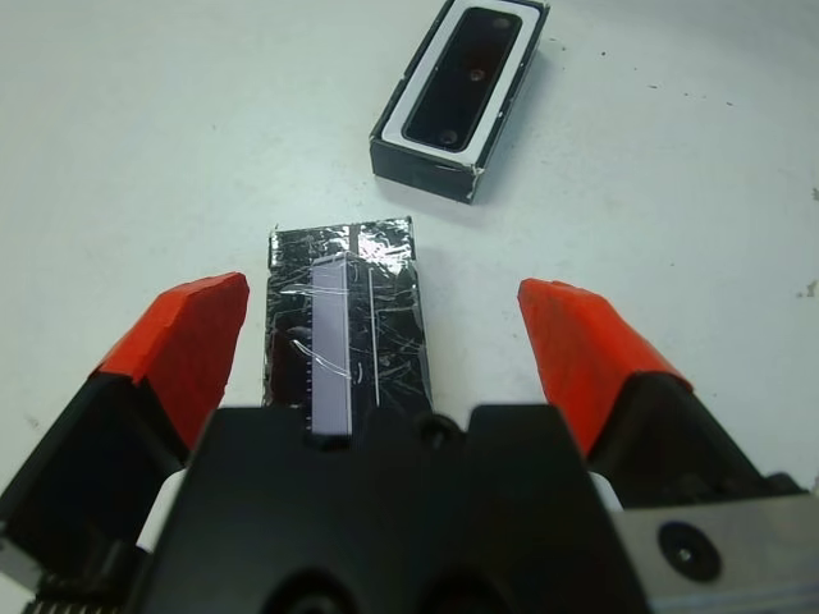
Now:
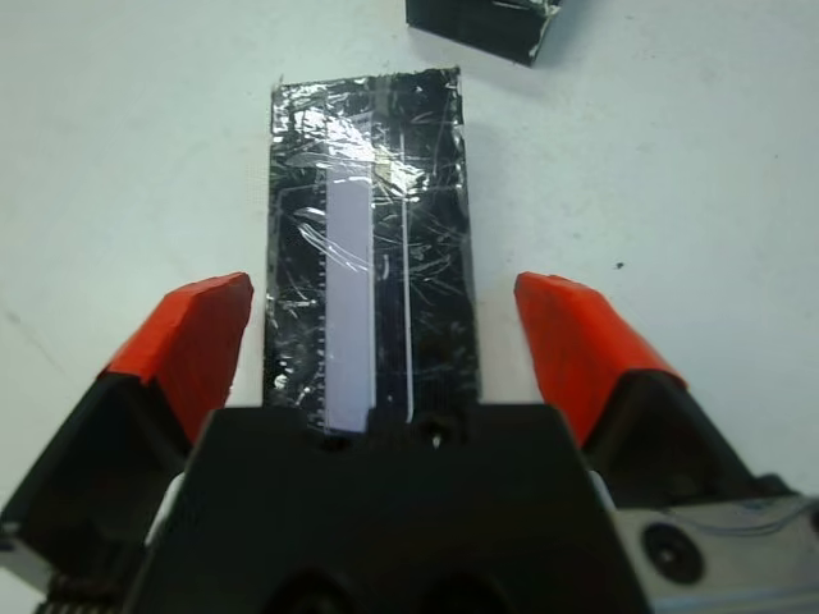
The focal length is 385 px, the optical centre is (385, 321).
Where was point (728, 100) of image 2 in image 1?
[629, 222]
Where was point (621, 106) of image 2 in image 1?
[542, 232]
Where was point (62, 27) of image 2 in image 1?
[91, 172]
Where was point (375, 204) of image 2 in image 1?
[350, 321]
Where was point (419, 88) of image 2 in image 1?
[381, 233]
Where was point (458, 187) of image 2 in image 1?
[415, 306]
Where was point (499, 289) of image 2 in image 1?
[455, 383]
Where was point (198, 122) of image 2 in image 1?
[206, 251]
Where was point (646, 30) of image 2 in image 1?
[559, 172]
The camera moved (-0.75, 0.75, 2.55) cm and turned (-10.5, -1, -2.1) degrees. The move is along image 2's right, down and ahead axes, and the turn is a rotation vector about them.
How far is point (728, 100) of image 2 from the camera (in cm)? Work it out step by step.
Match in image 1: (629, 222)
Lens distortion: too large to triangulate
Estimated depth ≈ 12.7 cm
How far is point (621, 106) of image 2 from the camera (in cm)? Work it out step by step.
Match in image 1: (542, 232)
Lens distortion: small
Without the rotation = (542, 232) rotated by (10.5, 1, 2.1) degrees = (565, 159)
Shift in x = 565 - 621 = -56 px
Pixels from centre = 565 - 385 = 180 px
Depth = (focal length * move right - pixels from centre * move ahead) / shift = (385 * (-0.75) - 180 * 2.55) / (-56) = (-288.75 - 459) / (-56) = -747.75 / (-56) = 13.4 cm
